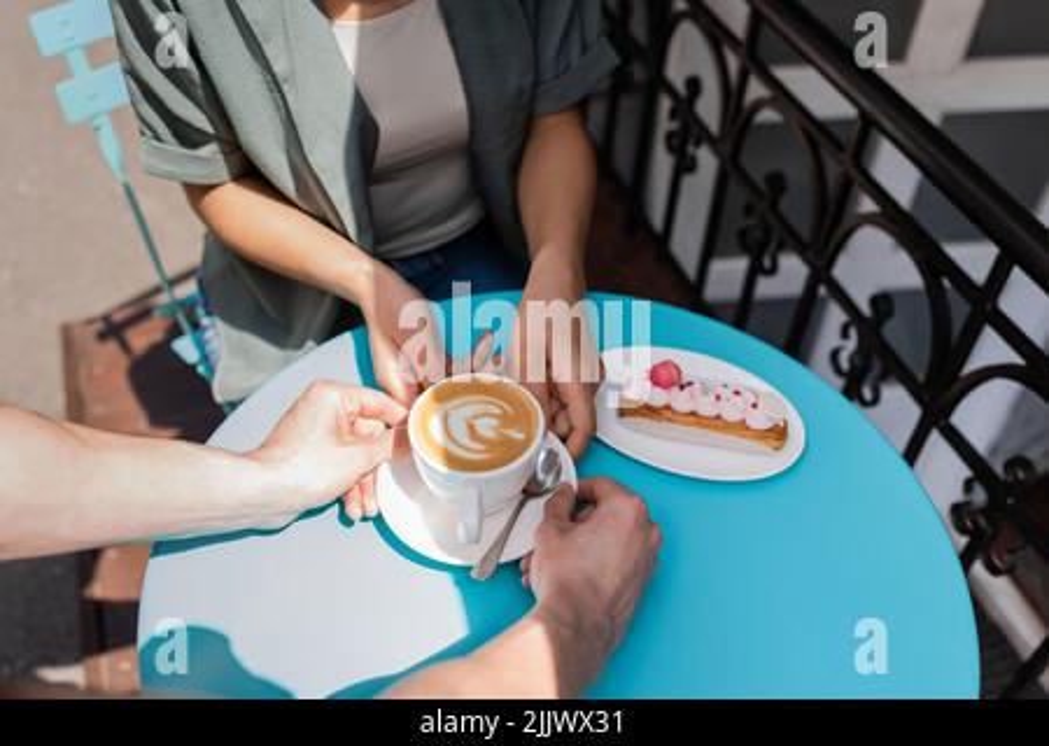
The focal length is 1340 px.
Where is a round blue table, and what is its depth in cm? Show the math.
Pixel: (700, 611)
Edges: (148, 590), (952, 556)
Span in the image = sqrt((952 - 148)^2 + (590 - 556)^2) = 805 px
Actual span ≈ 63.8 cm
Distance from the camera = focal length * actual span / span in the image = 1340 * 63.8 / 805 = 106.2 cm
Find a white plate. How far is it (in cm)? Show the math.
Pixel: (691, 441)
Edges: (600, 390), (796, 460)
Span in the image = sqrt((796 - 600)^2 + (460 - 390)^2) = 208 px
Actual span ≈ 18.0 cm
Distance from the camera = focal length * actual span / span in the image = 1340 * 18.0 / 208 = 116.0 cm
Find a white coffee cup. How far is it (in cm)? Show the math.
Pixel: (474, 483)
Edges: (467, 542), (486, 374)
Span in the image = sqrt((486 - 467)^2 + (542 - 374)^2) = 169 px
Actual span ≈ 13.1 cm
Distance from the camera = focal length * actual span / span in the image = 1340 * 13.1 / 169 = 103.9 cm
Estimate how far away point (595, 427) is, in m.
1.163
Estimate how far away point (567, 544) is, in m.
1.042
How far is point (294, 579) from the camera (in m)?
1.070
